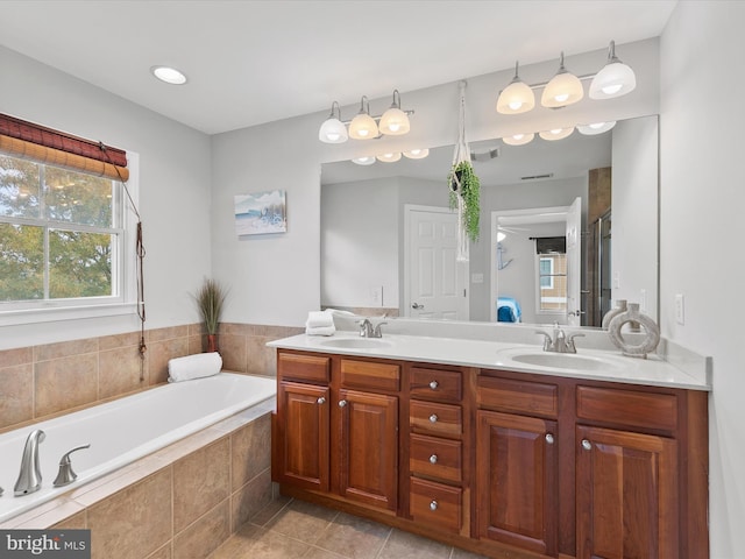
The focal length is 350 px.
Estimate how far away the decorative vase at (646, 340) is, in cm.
167.5
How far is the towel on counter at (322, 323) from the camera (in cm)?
233.4
